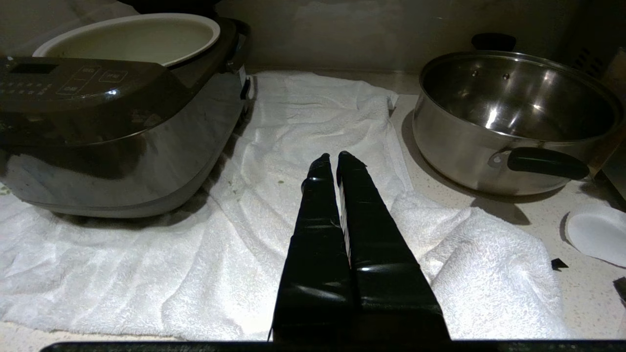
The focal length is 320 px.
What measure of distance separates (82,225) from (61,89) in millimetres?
199

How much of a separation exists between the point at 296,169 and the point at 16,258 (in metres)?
0.36

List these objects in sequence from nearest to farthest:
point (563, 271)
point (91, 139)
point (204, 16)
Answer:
point (91, 139) < point (563, 271) < point (204, 16)

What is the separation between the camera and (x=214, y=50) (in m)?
0.43

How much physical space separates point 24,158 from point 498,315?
461mm

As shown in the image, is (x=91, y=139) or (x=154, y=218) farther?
(x=154, y=218)

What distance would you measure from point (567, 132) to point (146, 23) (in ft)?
2.28

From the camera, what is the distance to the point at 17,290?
0.34 metres

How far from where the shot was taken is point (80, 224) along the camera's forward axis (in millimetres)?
402

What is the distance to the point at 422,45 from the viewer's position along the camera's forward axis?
2.124 ft

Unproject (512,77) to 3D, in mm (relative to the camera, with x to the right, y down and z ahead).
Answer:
(333, -169, 534)

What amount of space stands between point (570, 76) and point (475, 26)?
211mm

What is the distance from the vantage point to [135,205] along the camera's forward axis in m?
0.35

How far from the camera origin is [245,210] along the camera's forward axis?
421 millimetres

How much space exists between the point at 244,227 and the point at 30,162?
22.7 centimetres

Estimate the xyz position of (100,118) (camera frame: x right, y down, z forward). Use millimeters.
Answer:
(-193, -52, 281)

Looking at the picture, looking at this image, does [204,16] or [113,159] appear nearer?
[113,159]

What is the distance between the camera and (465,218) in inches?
14.11

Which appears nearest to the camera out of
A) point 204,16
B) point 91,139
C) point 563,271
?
point 91,139

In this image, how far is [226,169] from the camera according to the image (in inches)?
18.47

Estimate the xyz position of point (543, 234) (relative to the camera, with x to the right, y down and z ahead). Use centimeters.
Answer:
(31.8, 8.1, 43.9)

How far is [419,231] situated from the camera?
367 millimetres

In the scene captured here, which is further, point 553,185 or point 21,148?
point 553,185
